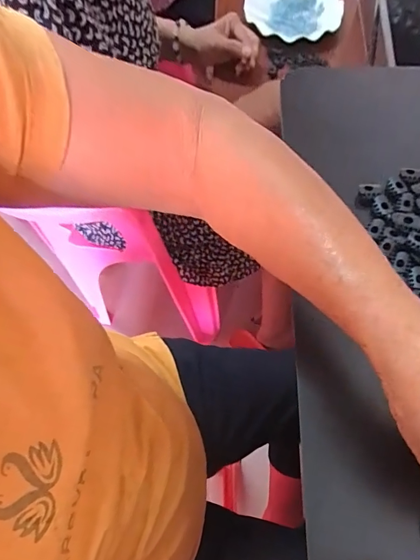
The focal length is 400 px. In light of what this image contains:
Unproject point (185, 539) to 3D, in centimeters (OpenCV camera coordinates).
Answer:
(-2.5, 23.7, 31.5)

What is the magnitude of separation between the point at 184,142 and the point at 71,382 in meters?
0.16

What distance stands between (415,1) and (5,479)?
0.90m

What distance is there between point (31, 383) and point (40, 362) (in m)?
0.01

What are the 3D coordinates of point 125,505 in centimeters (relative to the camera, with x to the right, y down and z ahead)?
(-6.3, 16.7, 26.8)

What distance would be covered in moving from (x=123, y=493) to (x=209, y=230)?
686 mm

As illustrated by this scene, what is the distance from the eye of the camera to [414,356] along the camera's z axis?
0.19 meters

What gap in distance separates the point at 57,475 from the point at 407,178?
0.38m

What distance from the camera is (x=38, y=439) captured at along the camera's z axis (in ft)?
0.76

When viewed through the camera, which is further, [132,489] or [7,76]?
[132,489]

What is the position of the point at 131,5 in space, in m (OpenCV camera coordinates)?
(-0.096, -0.359, 0.751)

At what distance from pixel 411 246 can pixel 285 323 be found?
2.584 feet

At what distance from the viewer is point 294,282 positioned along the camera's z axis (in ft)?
0.84

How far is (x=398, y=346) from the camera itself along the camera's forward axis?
0.19 m

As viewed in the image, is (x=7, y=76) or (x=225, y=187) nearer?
(x=7, y=76)

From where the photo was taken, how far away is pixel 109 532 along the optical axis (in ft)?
0.83

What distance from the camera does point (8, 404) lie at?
0.22 metres

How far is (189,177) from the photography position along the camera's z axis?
275 millimetres

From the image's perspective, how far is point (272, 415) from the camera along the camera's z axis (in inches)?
21.03

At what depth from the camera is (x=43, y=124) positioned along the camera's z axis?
234mm
